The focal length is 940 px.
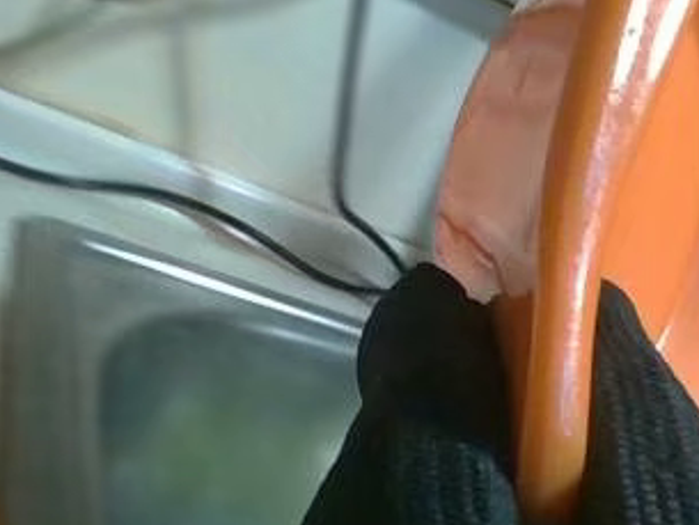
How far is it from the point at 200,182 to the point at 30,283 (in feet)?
0.556

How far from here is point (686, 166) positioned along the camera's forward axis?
0.191 m

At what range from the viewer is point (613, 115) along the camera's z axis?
6.2 centimetres

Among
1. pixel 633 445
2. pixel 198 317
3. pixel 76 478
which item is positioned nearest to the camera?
pixel 633 445

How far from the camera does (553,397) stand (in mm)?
65

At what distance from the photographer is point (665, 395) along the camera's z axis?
0.066 m

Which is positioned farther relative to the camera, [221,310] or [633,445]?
[221,310]

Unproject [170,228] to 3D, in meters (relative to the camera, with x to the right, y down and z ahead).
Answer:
(-0.101, -0.019, 0.538)

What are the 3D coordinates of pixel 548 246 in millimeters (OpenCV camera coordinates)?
(14, -1, 64)

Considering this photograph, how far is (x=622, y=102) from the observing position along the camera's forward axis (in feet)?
0.205

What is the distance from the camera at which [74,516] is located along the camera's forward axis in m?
0.275

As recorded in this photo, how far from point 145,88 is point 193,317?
15.1cm

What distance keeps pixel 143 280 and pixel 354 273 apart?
0.546 ft

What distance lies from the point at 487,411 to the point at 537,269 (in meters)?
0.011

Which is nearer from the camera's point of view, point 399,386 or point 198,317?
point 399,386

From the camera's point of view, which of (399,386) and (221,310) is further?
(221,310)

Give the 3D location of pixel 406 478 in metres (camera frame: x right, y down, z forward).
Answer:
(0.004, 0.014, 0.060)

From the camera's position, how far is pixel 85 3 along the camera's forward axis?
49.6 cm

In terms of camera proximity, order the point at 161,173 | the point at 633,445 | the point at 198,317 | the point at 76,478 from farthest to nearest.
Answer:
the point at 161,173 → the point at 198,317 → the point at 76,478 → the point at 633,445

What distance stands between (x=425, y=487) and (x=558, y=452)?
11 millimetres

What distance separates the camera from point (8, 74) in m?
0.502

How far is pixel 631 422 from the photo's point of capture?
0.064m

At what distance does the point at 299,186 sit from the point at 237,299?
0.384ft
